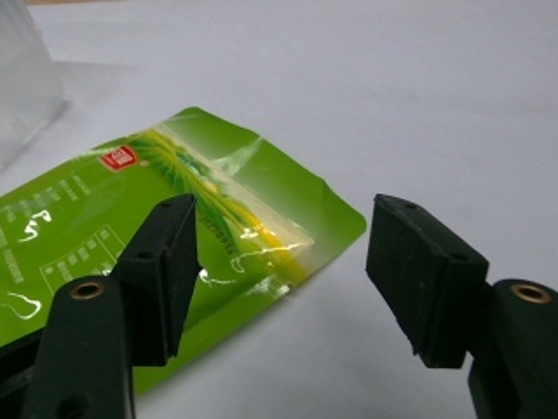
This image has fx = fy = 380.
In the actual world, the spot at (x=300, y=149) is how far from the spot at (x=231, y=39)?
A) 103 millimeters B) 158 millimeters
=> B
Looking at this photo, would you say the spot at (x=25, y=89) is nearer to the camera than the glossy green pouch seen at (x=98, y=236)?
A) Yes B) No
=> B
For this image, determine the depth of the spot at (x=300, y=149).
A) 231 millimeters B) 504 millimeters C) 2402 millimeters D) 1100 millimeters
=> A
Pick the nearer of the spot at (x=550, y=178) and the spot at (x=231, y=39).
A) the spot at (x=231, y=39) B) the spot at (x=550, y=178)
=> B
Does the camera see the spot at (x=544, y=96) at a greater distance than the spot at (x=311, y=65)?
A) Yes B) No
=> B
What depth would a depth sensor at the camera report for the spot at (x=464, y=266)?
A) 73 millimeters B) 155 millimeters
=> A
